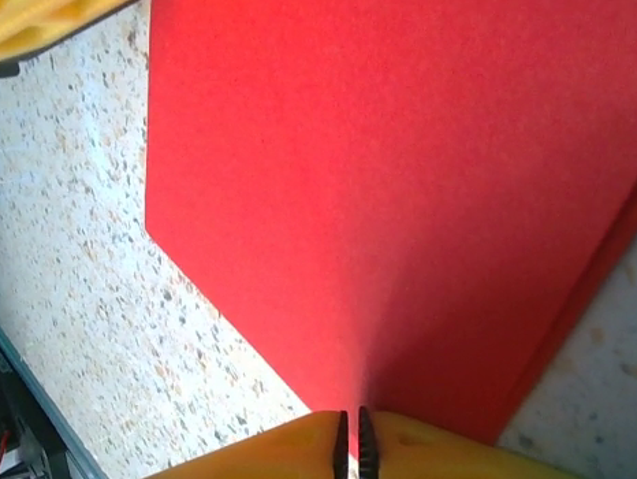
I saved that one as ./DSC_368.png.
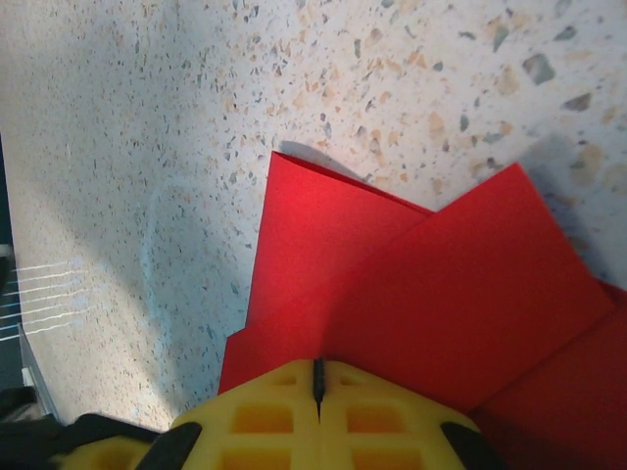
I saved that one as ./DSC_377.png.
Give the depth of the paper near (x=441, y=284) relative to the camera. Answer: ~0.068 m
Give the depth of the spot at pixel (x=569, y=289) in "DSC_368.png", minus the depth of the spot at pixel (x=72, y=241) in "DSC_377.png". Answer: -0.215 m
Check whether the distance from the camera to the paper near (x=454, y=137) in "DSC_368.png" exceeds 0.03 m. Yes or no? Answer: Yes
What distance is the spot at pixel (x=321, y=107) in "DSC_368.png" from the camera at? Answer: ~0.080 m
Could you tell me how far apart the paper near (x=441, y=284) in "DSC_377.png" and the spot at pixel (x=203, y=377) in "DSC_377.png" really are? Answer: ~0.113 m
